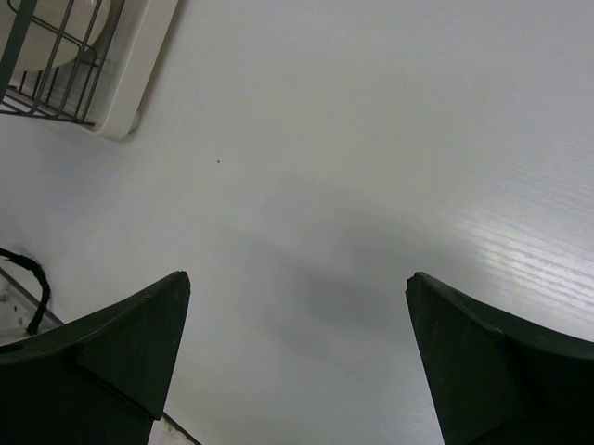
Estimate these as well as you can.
farthest of the spot at pixel column 171, row 35 and the spot at pixel column 419, row 167	the spot at pixel column 171, row 35
camera depth of the spot at pixel column 440, row 184	29 cm
the spot at pixel column 46, row 343 depth	8 cm
the spot at pixel column 445, row 53 vs the spot at pixel column 290, row 123 farther	the spot at pixel column 290, row 123
the spot at pixel column 445, row 281 depth	28 cm
